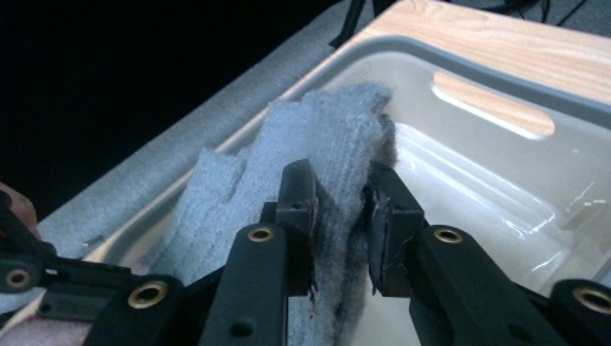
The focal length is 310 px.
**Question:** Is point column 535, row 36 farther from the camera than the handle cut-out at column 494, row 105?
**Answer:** yes

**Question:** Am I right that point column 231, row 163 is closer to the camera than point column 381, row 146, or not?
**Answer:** no

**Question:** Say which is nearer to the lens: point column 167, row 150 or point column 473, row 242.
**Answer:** point column 473, row 242

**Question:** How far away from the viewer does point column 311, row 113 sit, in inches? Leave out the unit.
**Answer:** 5.6

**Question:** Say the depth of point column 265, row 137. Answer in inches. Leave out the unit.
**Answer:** 6.0

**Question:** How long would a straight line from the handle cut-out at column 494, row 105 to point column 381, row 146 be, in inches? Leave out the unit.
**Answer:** 5.5

